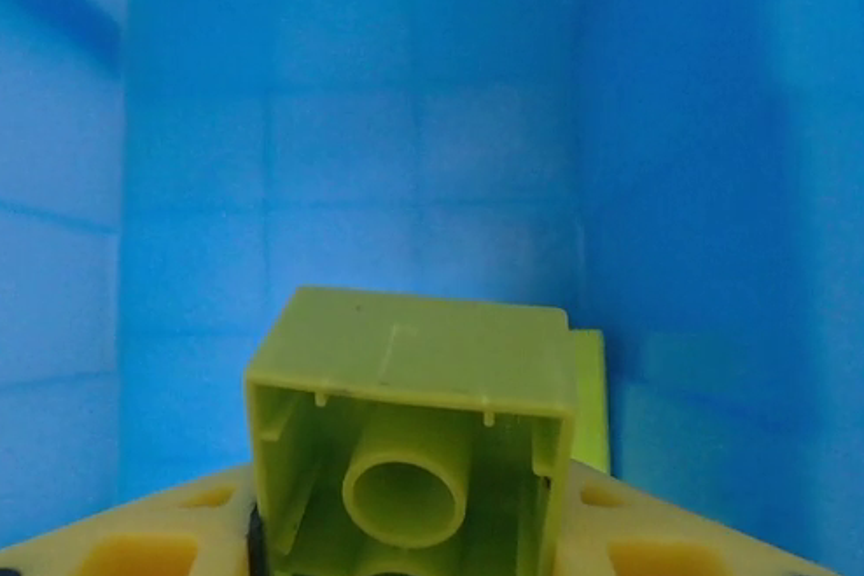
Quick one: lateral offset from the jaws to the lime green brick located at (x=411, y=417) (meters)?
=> The side offset from the fingertips to the lime green brick located at (x=411, y=417) works out to 0.001 m right.
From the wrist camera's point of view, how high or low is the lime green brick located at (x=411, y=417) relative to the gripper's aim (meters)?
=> The up/down move of the end effector in its own frame that lines it up with the lime green brick located at (x=411, y=417) is 0.022 m up.
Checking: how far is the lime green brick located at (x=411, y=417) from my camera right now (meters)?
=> Judging by eye, the lime green brick located at (x=411, y=417) is 0.075 m from the camera.
